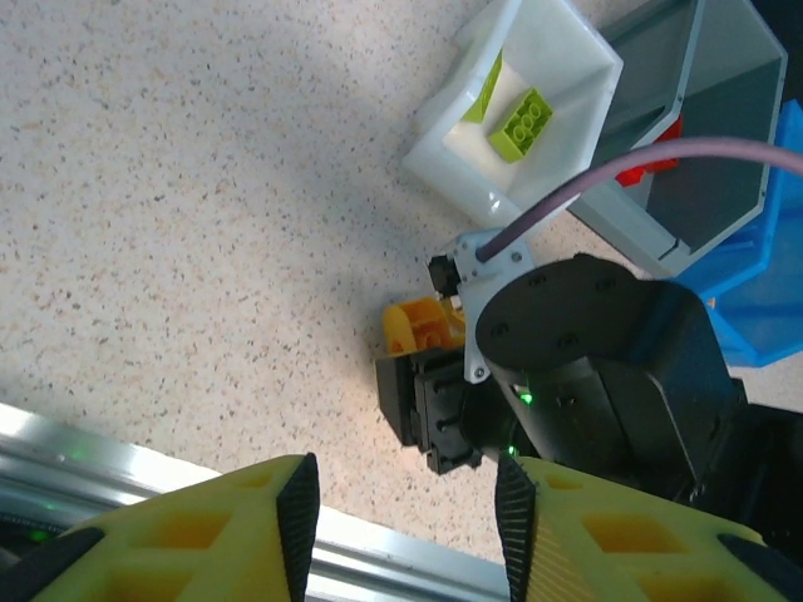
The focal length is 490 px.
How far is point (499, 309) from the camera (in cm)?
18.0
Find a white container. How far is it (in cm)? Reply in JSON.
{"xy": [556, 55], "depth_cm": 41.6}
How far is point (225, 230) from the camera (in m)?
0.31
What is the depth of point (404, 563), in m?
0.36
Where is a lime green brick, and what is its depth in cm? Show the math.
Position in the image: (522, 124)
Opposite edges: (505, 113), (536, 137)
Size in pixels = √((536 - 505)² + (137 - 113)²) = 39 px
True size ≈ 3.5 cm
Distance = focal length · true size / size in pixels = 490 · 3.5 / 39 = 44.0 cm
